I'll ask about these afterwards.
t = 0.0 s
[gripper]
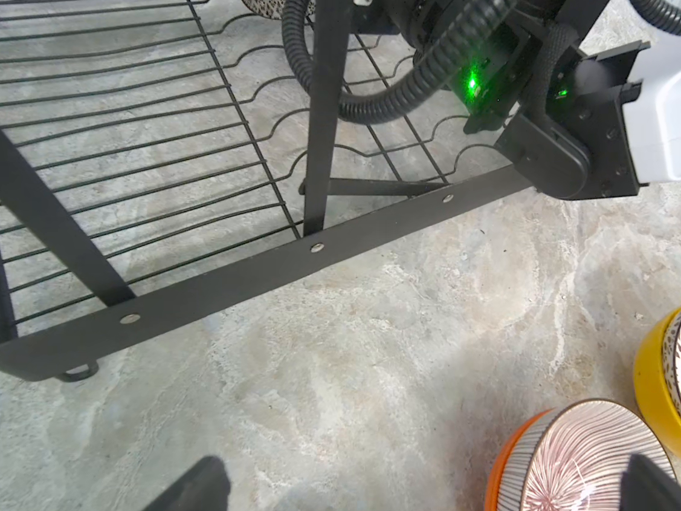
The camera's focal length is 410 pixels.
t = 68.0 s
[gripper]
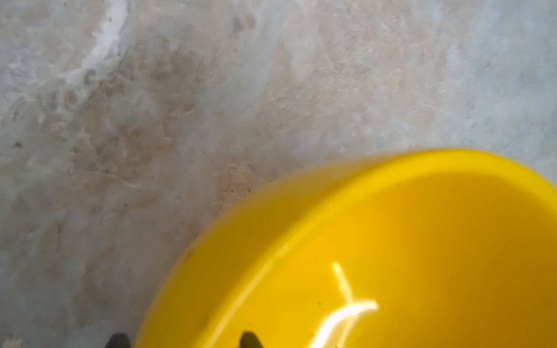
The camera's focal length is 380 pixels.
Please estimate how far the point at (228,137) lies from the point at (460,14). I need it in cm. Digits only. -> 10.8
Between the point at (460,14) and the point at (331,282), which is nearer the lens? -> point at (331,282)
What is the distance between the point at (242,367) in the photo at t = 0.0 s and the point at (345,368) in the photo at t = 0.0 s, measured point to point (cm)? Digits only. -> 6.4
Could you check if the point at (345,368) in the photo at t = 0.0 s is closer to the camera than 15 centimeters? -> No
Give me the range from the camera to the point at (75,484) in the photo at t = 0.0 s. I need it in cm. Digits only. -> 24.4
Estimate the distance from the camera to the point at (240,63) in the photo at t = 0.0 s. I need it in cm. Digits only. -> 36.1
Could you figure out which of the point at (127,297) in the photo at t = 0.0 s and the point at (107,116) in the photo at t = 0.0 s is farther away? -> point at (107,116) in the photo at t = 0.0 s
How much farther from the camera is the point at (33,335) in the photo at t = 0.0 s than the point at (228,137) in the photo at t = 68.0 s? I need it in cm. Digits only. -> 9.8
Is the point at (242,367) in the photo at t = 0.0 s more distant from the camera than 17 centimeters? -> Yes
